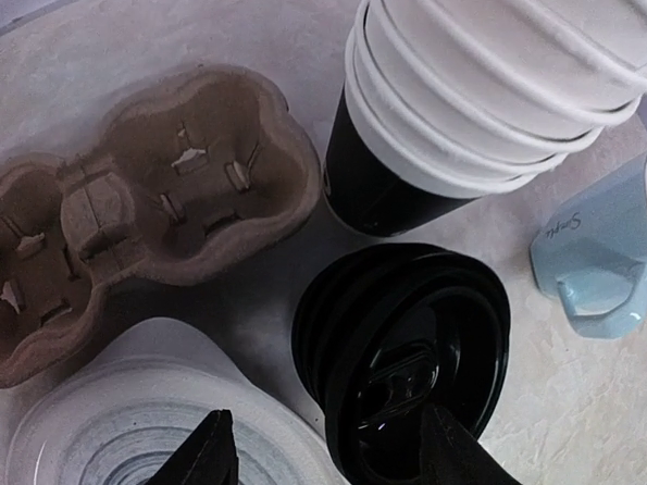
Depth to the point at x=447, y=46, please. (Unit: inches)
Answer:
2.9
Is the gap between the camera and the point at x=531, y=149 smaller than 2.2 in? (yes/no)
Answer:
No
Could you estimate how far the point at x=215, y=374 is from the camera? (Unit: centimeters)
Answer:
16.4
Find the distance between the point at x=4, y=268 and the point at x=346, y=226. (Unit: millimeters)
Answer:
203
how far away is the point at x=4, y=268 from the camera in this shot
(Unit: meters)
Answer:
0.166
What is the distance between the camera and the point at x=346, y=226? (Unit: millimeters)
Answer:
219
